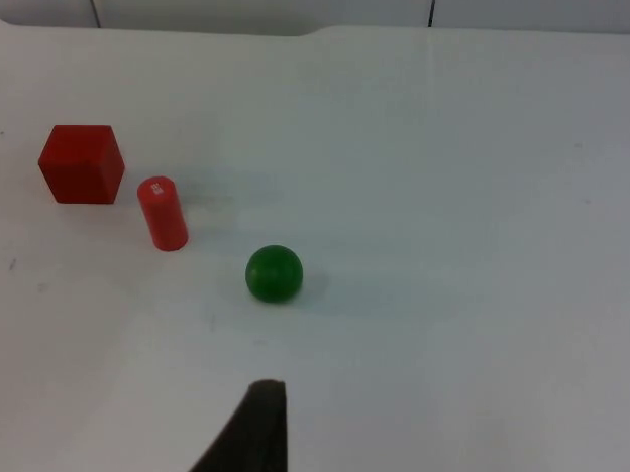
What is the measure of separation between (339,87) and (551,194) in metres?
0.248

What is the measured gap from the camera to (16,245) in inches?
20.29

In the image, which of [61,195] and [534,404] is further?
[61,195]

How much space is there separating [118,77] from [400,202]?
347 mm

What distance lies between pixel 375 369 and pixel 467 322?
83mm

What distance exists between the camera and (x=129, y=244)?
516 millimetres

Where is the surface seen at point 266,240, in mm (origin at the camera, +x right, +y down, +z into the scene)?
(-41, 4, 518)

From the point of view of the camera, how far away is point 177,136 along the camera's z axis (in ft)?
2.005

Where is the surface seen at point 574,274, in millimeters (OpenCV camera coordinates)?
(206, 31, 492)

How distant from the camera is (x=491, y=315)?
0.466 m

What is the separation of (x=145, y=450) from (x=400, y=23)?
1.883 feet

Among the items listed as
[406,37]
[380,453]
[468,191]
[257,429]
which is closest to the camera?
[257,429]

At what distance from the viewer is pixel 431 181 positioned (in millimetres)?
567

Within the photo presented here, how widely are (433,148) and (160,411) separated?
351 mm

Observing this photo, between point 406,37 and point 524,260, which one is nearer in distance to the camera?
point 524,260

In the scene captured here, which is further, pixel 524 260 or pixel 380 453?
pixel 524 260

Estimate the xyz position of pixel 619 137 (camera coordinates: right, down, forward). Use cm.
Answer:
(29.5, -9.5, 60.7)

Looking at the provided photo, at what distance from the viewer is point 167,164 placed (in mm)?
584

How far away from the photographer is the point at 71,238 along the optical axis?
521mm

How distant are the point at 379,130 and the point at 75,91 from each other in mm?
324

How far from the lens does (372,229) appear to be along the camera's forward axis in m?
0.526

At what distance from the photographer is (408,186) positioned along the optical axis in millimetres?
563

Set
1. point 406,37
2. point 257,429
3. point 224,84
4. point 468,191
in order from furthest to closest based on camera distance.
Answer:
point 406,37 → point 224,84 → point 468,191 → point 257,429
